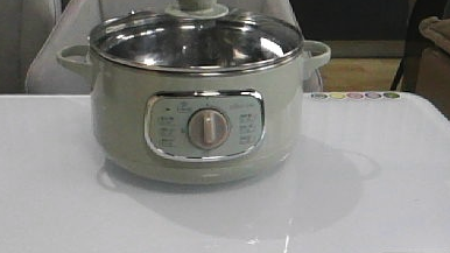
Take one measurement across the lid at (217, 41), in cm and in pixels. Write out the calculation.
Real span ≈ 23.2 cm
Opposite edges: (90, 45), (302, 39)
Span in the image = √((302 − 90)² + (45 − 39)²) = 212 px
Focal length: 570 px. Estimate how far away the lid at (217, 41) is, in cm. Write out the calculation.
Depth = focal length × real span / span in the image = 570 × 23.2 / 212 = 62.4 cm
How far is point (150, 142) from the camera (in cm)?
57.5
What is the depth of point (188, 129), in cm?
56.2
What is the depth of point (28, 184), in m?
0.632
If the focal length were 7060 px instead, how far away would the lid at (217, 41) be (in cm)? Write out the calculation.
Depth = focal length × real span / span in the image = 7060 × 23.2 / 212 = 772.6 cm
